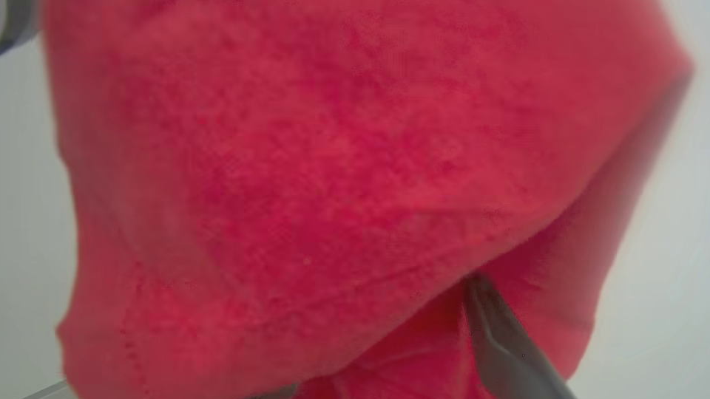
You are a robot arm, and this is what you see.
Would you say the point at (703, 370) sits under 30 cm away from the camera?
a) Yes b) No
b
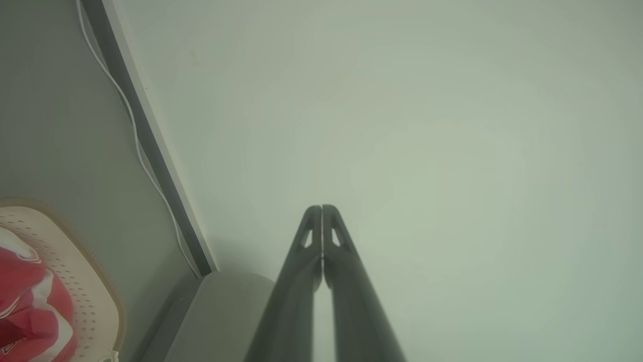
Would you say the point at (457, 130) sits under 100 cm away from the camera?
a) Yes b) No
a
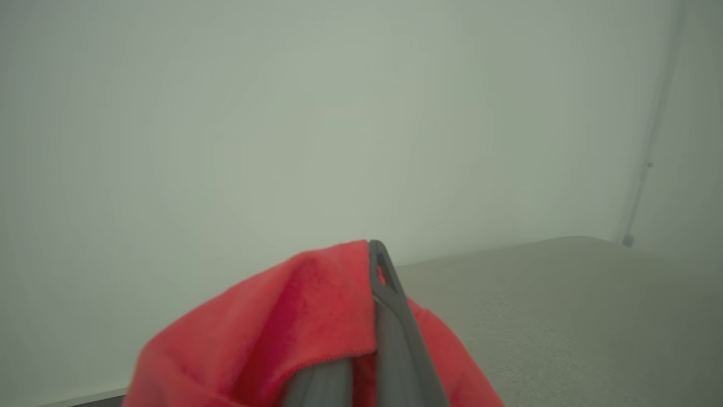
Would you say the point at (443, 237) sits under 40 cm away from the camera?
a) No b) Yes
a
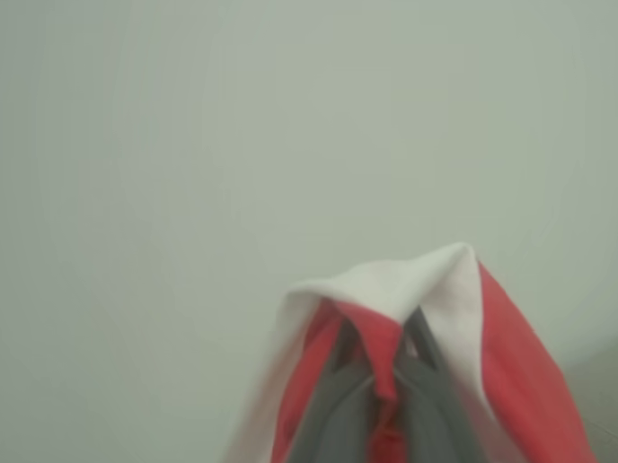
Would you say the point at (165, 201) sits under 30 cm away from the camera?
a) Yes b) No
b
